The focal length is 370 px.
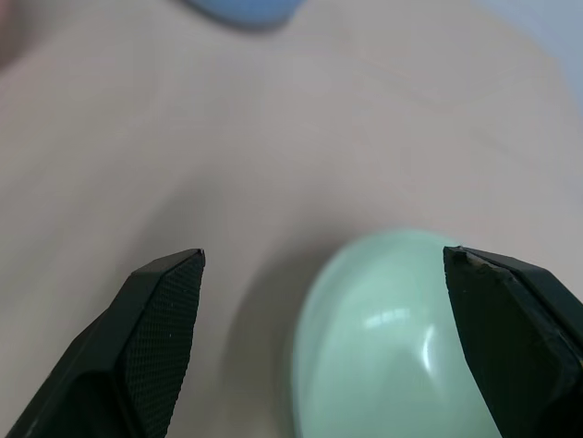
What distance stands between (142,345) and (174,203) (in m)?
0.112

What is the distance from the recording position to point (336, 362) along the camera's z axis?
16.4 cm

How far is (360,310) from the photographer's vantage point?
174mm

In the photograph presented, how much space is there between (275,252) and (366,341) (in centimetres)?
6.0

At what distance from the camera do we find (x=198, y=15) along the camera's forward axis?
0.790 ft

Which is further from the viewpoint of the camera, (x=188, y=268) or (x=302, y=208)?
(x=302, y=208)

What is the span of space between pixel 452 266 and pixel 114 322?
81mm

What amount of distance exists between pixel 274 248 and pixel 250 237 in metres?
0.013

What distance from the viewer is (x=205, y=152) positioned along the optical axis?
0.629 feet

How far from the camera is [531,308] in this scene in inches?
2.62

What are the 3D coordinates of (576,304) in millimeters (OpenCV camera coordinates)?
(52, 15, 66)

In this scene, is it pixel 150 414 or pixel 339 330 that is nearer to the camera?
pixel 150 414

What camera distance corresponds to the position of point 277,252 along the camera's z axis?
0.177 metres

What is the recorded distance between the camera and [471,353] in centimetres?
8.6

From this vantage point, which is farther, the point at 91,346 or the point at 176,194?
the point at 176,194

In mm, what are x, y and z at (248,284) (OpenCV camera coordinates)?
(-19, 29, 162)

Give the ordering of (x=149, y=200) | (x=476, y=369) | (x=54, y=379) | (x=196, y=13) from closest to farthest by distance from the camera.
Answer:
(x=54, y=379), (x=476, y=369), (x=149, y=200), (x=196, y=13)

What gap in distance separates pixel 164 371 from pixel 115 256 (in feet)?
0.293

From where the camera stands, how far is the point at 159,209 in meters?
0.165

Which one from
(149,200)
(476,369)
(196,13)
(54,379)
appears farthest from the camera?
(196,13)

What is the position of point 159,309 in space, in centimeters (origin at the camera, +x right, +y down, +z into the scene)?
(-2.6, 1.8, 7.1)

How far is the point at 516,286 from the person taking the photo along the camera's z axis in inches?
2.78
